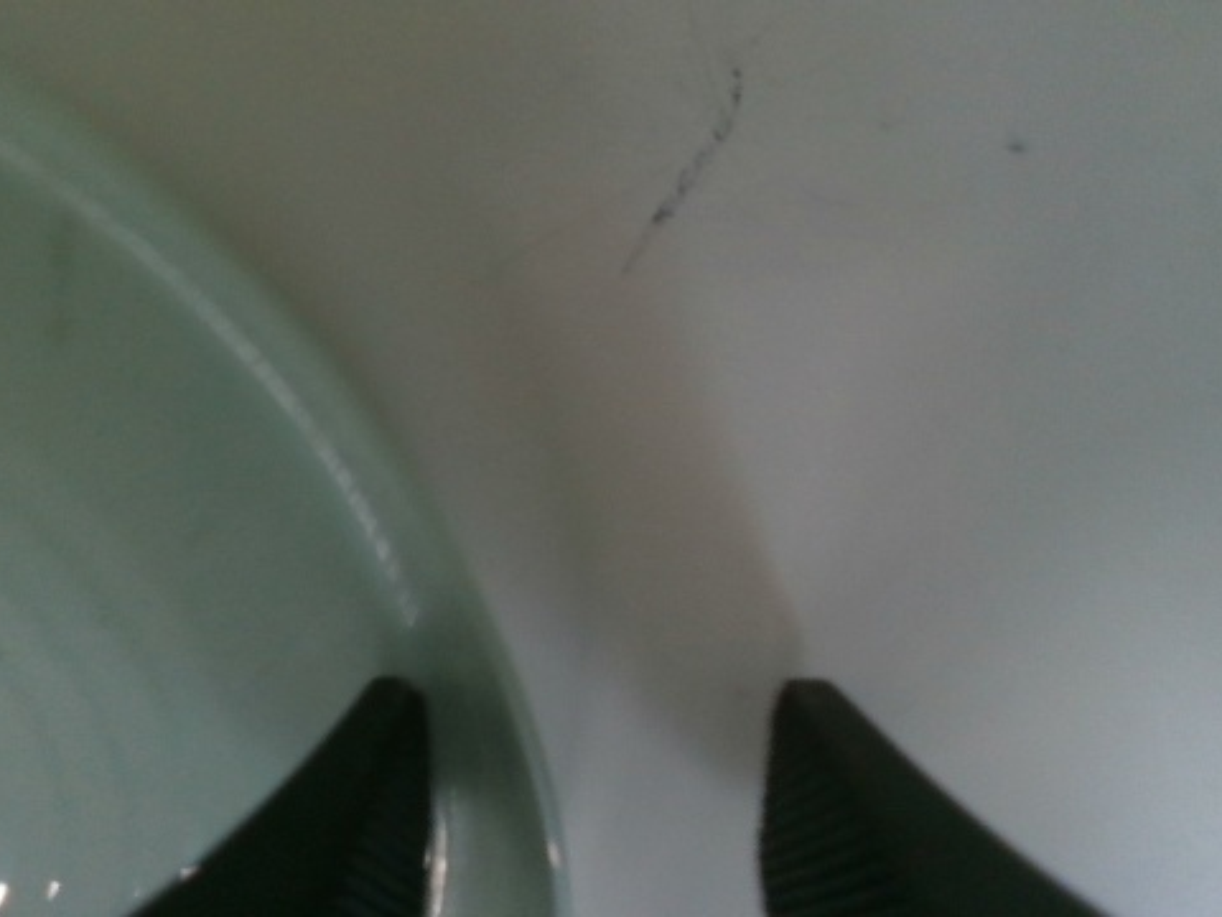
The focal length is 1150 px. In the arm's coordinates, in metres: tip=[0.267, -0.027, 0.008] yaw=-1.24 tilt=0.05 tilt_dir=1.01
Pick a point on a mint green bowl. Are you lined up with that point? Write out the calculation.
Mint green bowl: pixel (29, 510)
Where the gripper would land: (593, 741)
Gap right in the image ~ -0.057 m
Gap up in the image ~ 0.028 m
Image right, in the arm's axes = (cos(yaw), sin(yaw)) = (cos(-1.24), sin(-1.24)) = (0.325, -0.946)
Image up, in the arm's axes = (-sin(yaw), cos(yaw)) = (0.946, 0.325)
Move = gap right * image right + gap up * image up = -0.057 * (0.325, -0.946) + 0.028 * (0.946, 0.325) = (0.008, 0.063) m
Target = tip + move = (0.267, -0.027) + (0.008, 0.063) = (0.275, 0.036) m
Length of the move = sqrt(0.008**2 + 0.063**2) = 0.064 m
Lined up (within 0.02 m)? 0.064 >= 0.02, so no
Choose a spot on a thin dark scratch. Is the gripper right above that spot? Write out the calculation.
Thin dark scratch: pixel (663, 215)
Where the gripper would land: (593, 741)
Gap right in the image ~ 0.006 m
Gap up in the image ~ 0.056 m
Image right, in the arm's axes = (cos(yaw), sin(yaw)) = (cos(-1.24), sin(-1.24)) = (0.325, -0.946)
Image up, in the arm's axes = (-sin(yaw), cos(yaw)) = (0.946, 0.325)
Move = gap right * image right + gap up * image up = 0.006 * (0.325, -0.946) + 0.056 * (0.946, 0.325) = (0.055, 0.013) m
Target = tip + move = (0.267, -0.027) + (0.055, 0.013) = (0.322, -0.014) m
Length of the move = sqrt(0.055**2 + 0.013**2) = 0.057 m
Lined up (within 0.02 m)? 0.057 >= 0.02, so no
